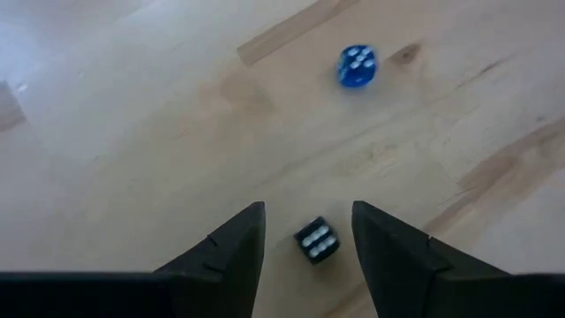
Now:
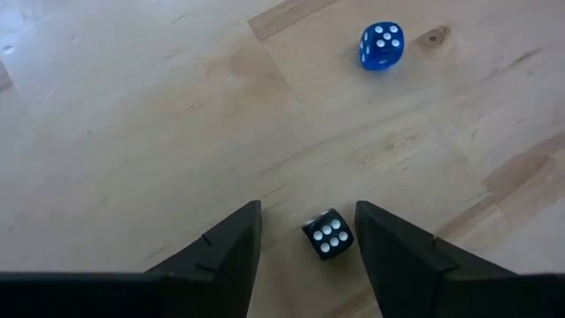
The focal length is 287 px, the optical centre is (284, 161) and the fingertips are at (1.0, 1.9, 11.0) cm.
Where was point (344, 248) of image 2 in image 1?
[330, 253]
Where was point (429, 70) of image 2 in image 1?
[402, 84]
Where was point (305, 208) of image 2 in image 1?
[296, 217]
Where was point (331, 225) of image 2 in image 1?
[319, 232]
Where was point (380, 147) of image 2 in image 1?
[362, 157]
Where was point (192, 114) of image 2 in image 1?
[188, 137]
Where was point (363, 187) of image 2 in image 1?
[349, 194]
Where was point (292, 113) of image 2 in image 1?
[279, 131]
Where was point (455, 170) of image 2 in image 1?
[431, 174]
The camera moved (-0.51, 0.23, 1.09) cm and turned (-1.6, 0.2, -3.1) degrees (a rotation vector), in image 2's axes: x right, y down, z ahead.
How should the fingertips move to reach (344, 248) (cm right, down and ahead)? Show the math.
Match in image 1: (330, 253)
Lens distortion: small
Corrected for the turn = (330, 253) rotated by (1.6, -0.2, 3.1) degrees = (324, 246)
Disparity in x = 324 − 344 = -20 px
Pixels from centre = 324 − 284 = 40 px
Depth = (focal length × move right − pixels from centre × move ahead) / disparity = (287 × (-0.51) − 40 × 1.09) / (-20) = (-146.37 − 43.6) / (-20) = -189.97 / (-20) = 9.5 cm
Right of the camera = (x − centre x) × depth / focal length = (344 − 284) × 9.5 / 287 = 2.0 cm
Down from the camera = (y − centre y) × depth / focal length = (248 − 161) × 9.5 / 287 = 2.9 cm
From the fingertips = (right, down, depth) − fingertips = (2.0, 2.9, 9.5) − (1.0, 1.9, 11.0) = (1.0, 1.0, -1.5) cm
Would the fingertips close on that exact spot? yes
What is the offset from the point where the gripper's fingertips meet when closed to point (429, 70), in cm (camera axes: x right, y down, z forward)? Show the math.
Match in image 1: (402, 84)
Lens distortion: small
Corrected for the turn = (402, 84) rotated by (1.6, -0.2, 3.1) degrees = (406, 82)
Disparity in x = 406 − 429 = -23 px
Pixels from centre = 406 − 284 = 122 px
Depth = (focal length × move right − pixels from centre × move ahead) / disparity = (287 × (-0.51) − 122 × 1.09) / (-23) = (-146.37 − 132.98) / (-23) = -279.35 / (-23) = 12.1 cm
Right of the camera = (x − centre x) × depth / focal length = (429 − 284) × 12.1 / 287 = 6.1 cm
Down from the camera = (y − centre y) × depth / focal length = (70 − 161) × 12.1 / 287 = -3.8 cm
From the fingertips = (right, down, depth) − fingertips = (6.1, -3.8, 12.1) − (1.0, 1.9, 11.0) = (5.1, -5.7, 1.1) cm
Would the fingertips close on that exact spot? no
